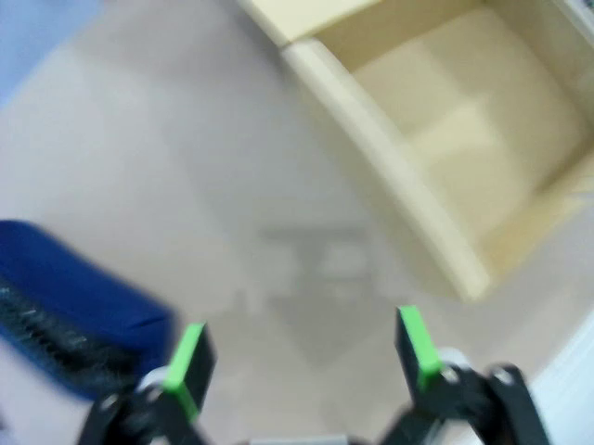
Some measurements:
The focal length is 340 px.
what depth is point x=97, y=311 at Estimated at 0.196 metres.
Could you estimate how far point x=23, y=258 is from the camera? 0.198 metres or so.
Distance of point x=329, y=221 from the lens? Around 0.255 metres.
